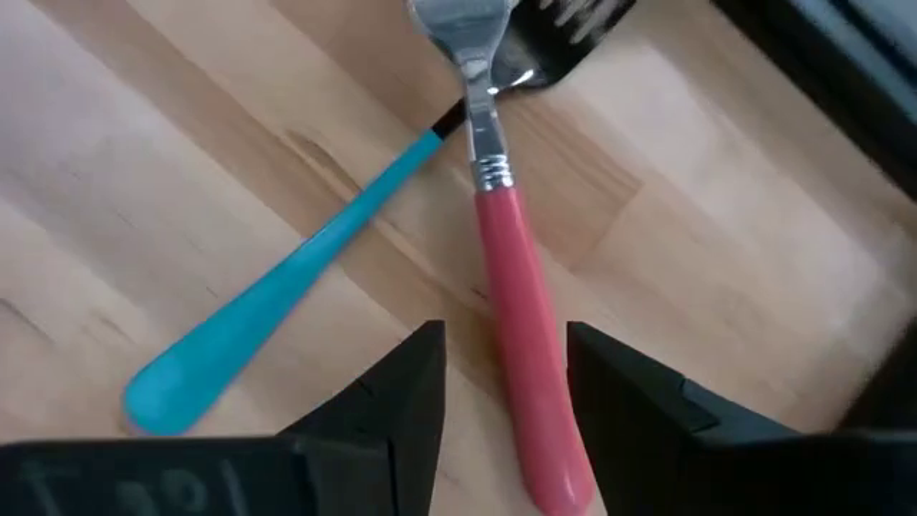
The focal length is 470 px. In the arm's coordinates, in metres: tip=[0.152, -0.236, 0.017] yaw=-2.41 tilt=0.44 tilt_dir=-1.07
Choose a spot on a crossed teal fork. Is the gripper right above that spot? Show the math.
Crossed teal fork: pixel (272, 300)
Where the gripper would land: (497, 329)
Offset right in the picture ≈ -0.061 m
Offset up in the picture ≈ 0.008 m
Picture right, in the arm's axes = (cos(yaw), sin(yaw)) = (cos(-2.41), sin(-2.41)) = (-0.744, -0.668)
Picture up, in the arm's axes = (-sin(yaw), cos(yaw)) = (0.668, -0.744)
Move = offset right × picture right + offset up × picture up = -0.061 × (-0.744, -0.668) + 0.008 × (0.668, -0.744) = (0.051, 0.035) m
Goal = tip + move = (0.152, -0.236) + (0.051, 0.035) = (0.203, -0.201) m
Distance to move = √(0.051² + 0.035²) = 0.062 m
Lined up (within 0.02 m)? 0.062 ≥ 0.02, so no
